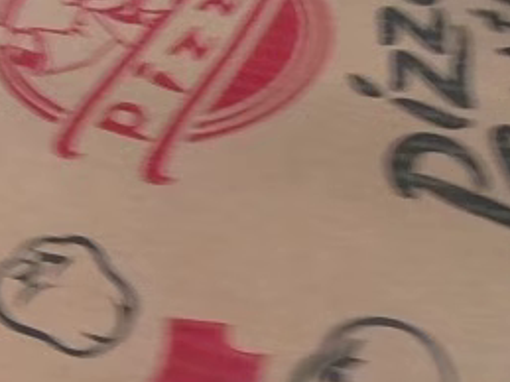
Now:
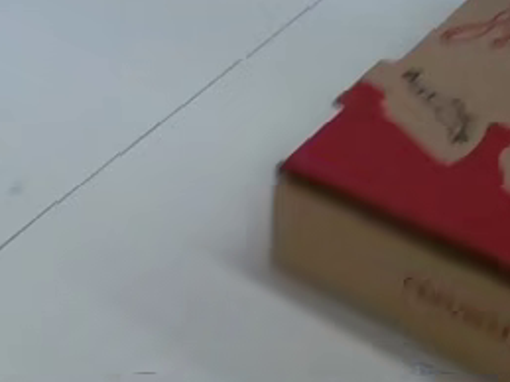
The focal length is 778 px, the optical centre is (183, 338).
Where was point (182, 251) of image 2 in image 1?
out of view
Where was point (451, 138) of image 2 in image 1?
out of view
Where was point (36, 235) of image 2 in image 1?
out of view
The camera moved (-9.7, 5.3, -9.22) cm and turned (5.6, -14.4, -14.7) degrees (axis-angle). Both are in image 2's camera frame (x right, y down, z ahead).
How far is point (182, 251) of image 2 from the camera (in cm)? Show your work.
In image 1: out of view, so can't triangulate
Depth by eye ≈ 27.0 cm
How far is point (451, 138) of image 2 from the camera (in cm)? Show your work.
In image 1: out of view, so can't triangulate
Depth by eye ≈ 22.6 cm
